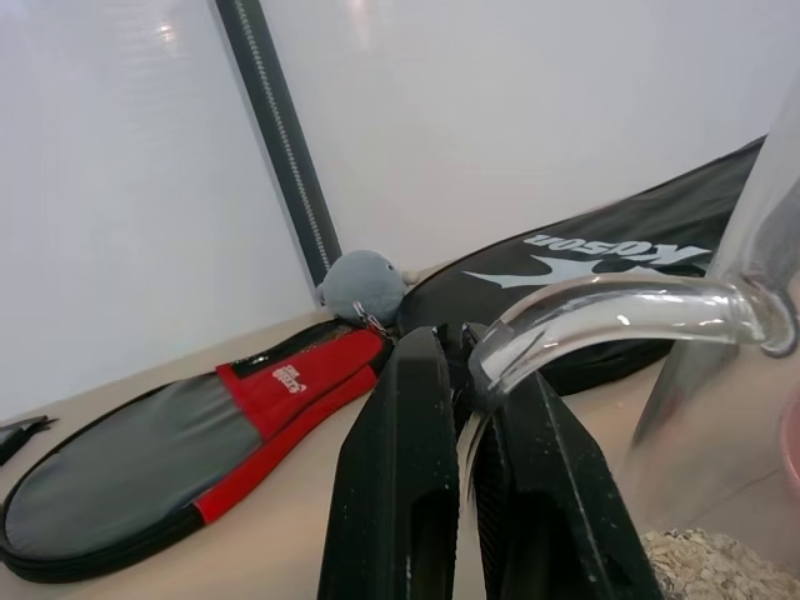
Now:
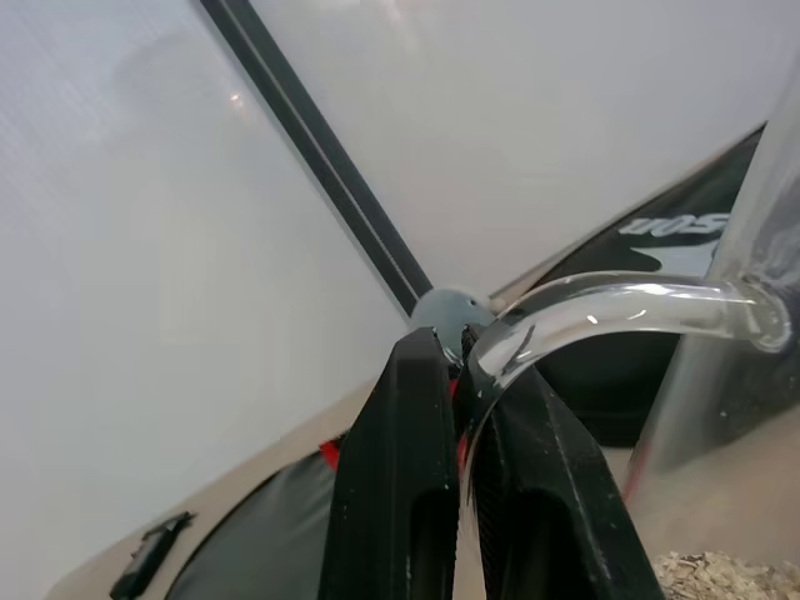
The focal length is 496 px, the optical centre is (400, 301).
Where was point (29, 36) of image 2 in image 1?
out of view
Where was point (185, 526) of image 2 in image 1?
[42, 429]
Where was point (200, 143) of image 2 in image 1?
[146, 50]
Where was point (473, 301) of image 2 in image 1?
[390, 266]
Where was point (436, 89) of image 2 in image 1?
[394, 76]
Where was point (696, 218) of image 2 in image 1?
[586, 242]
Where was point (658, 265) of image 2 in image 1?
[549, 270]
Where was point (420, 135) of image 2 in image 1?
[368, 114]
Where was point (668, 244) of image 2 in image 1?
[560, 256]
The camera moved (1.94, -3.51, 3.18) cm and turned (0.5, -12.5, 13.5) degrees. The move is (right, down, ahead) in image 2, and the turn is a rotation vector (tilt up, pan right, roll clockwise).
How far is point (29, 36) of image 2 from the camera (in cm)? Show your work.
Match in image 1: out of view, so can't triangulate
Depth by eye ≈ 59.4 cm
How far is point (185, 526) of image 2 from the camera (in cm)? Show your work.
Match in image 1: (42, 429)
Lens distortion: small
Corrected for the turn = (42, 429) rotated by (-0.5, 12.5, -13.5) degrees = (219, 479)
Parallax in y = 479 − 526 = -47 px
Pixels from centre = 479 − 301 = 178 px
Depth = (focal length × move down − pixels from centre × move ahead) / parallax = (496 × (-3.51) − 178 × 3.18) / (-47) = (-1740.96 − 566.04) / (-47) = -2307 / (-47) = 49.1 cm
